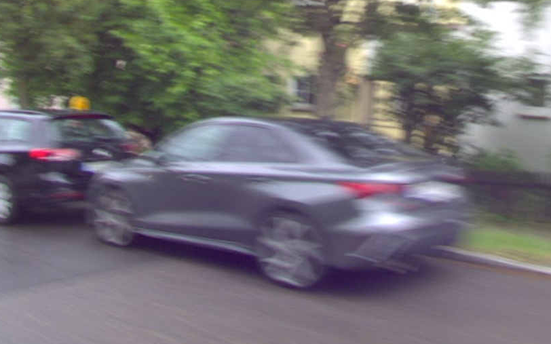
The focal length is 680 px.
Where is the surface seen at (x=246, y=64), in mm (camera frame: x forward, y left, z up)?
(17945, 750, 2792)

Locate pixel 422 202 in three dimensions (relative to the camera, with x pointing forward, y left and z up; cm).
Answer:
(550, -120, -24)

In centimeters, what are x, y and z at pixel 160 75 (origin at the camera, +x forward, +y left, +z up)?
(1606, 271, 224)

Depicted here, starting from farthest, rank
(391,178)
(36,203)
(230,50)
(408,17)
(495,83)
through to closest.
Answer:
(230,50) > (495,83) > (408,17) > (36,203) > (391,178)

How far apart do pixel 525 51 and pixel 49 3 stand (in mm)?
11322

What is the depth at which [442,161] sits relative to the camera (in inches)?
223

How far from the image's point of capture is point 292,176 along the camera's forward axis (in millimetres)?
5582

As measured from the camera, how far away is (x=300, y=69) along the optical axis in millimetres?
20732

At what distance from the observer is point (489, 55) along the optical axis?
13.7 metres

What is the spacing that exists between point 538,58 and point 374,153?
12515mm

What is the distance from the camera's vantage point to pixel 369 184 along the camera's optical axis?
207 inches

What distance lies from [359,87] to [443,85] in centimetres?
641

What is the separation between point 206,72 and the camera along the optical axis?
1635cm

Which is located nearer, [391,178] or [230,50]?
[391,178]

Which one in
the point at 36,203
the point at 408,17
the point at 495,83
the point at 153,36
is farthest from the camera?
the point at 153,36

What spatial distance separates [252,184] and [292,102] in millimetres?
11388

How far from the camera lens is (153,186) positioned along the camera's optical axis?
691cm

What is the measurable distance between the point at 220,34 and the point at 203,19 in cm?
76

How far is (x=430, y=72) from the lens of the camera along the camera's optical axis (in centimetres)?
1350

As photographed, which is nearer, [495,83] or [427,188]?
[427,188]

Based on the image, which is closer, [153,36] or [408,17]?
[408,17]

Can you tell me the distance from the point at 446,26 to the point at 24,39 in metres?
8.49

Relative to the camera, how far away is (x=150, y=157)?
6.89 m
